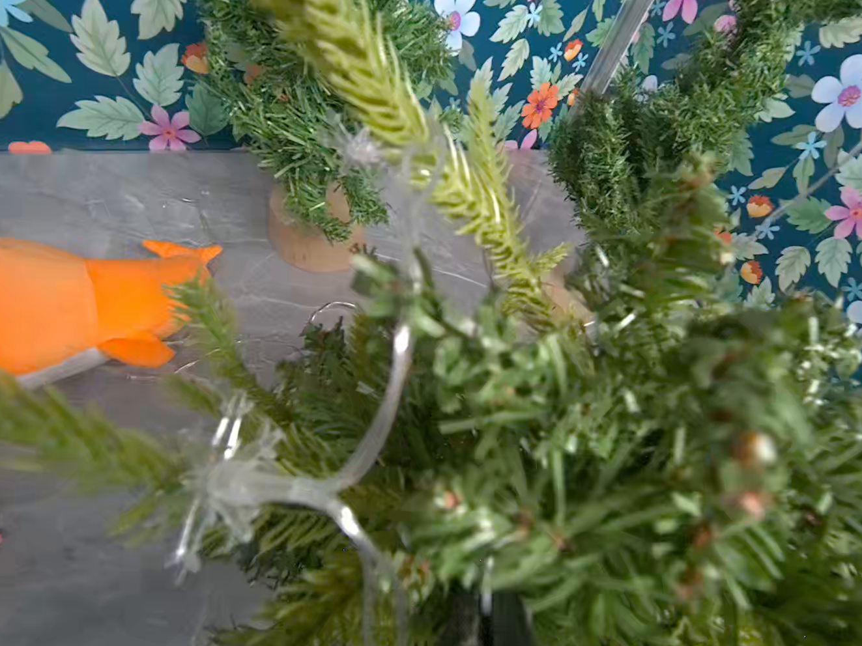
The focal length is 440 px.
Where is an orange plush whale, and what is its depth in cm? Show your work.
Position in the image: (27, 307)
Edge pixels: (53, 379), (55, 248)
Size in the image = sqrt((55 - 53)^2 + (379 - 248)^2) = 131 px
Actual size ≈ 9.1 cm
Depth = focal length * actual size / size in the image = 440 * 9.1 / 131 = 30.6 cm
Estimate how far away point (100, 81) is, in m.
0.465
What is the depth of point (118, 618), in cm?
28.9
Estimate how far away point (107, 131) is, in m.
0.500
